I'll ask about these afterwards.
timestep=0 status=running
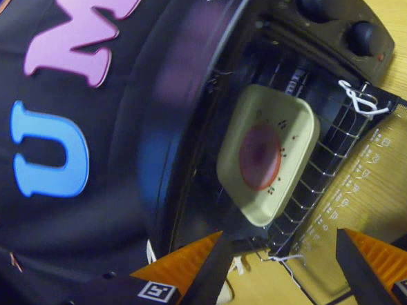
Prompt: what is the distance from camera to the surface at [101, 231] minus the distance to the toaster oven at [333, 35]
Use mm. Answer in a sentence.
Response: Taking the toaster oven at [333, 35] as the reference, the surface at [101, 231] is farther away by 663 mm.

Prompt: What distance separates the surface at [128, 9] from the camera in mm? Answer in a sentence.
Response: The surface at [128, 9] is at a depth of 480 mm.

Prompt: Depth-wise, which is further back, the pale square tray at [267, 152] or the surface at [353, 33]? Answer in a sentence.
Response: Between the pale square tray at [267, 152] and the surface at [353, 33], the one lying at greater depth is the pale square tray at [267, 152].

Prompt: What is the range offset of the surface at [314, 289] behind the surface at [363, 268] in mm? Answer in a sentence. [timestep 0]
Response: From the camera, the surface at [314, 289] is more distant than the surface at [363, 268] by 164 mm.

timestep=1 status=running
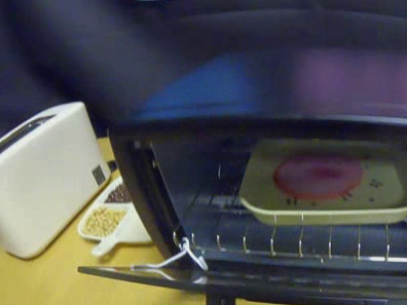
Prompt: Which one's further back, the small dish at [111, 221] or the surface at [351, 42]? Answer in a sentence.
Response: In terms of distance to the camera, between the small dish at [111, 221] and the surface at [351, 42] the larger belongs to the surface at [351, 42].

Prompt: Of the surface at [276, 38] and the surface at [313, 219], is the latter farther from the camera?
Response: no

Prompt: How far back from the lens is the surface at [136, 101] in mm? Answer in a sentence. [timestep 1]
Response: The camera sees the surface at [136, 101] at a depth of 837 mm.

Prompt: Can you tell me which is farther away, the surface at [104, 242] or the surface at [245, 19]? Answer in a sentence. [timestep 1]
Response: Of the surface at [104, 242] and the surface at [245, 19], the one with the larger depth is the surface at [245, 19].

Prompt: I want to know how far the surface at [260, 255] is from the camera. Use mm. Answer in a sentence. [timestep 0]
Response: The surface at [260, 255] lies at roughly 354 mm from the camera.

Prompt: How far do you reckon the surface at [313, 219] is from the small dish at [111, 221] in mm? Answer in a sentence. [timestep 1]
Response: Measured point to point, the surface at [313, 219] and the small dish at [111, 221] are 284 mm apart.

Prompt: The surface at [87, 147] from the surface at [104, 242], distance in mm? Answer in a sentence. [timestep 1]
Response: The distance from the surface at [87, 147] to the surface at [104, 242] is 196 mm.

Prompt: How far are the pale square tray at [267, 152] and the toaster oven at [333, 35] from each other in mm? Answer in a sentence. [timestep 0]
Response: The distance of the pale square tray at [267, 152] from the toaster oven at [333, 35] is about 161 mm.

